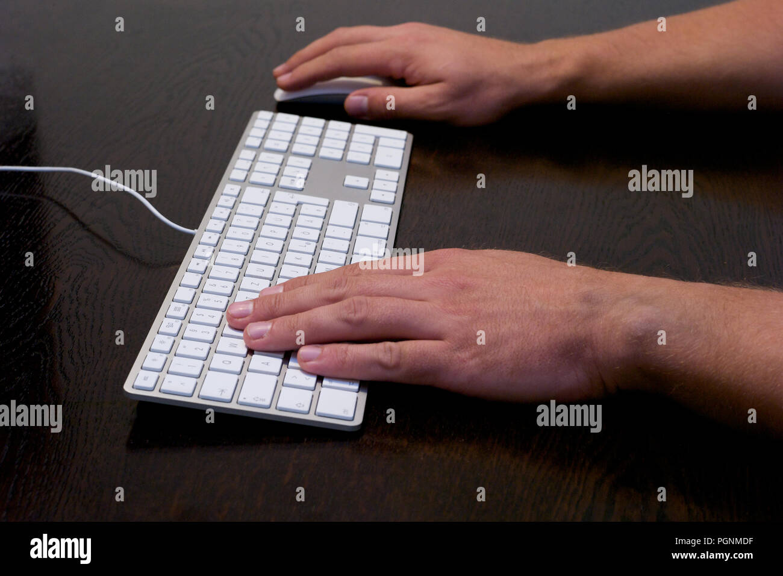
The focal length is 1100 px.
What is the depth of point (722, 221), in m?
0.710
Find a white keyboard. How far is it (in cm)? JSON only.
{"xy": [262, 247], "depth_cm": 64.7}
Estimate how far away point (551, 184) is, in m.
0.741
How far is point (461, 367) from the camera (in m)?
0.588
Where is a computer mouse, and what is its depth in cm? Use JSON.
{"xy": [331, 90], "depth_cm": 81.3}
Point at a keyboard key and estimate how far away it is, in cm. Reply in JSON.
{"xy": [299, 198], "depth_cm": 69.0}
